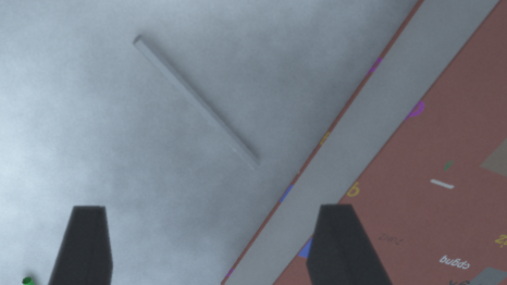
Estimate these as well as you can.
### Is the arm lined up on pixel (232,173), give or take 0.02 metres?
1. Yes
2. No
2

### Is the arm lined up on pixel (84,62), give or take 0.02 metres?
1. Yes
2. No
2

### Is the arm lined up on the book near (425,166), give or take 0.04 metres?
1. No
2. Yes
1

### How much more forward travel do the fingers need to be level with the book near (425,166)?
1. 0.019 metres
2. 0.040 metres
2

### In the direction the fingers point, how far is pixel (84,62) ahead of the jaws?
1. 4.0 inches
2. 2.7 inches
2

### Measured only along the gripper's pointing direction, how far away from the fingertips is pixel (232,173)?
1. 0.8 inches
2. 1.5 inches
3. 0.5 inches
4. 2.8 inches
4

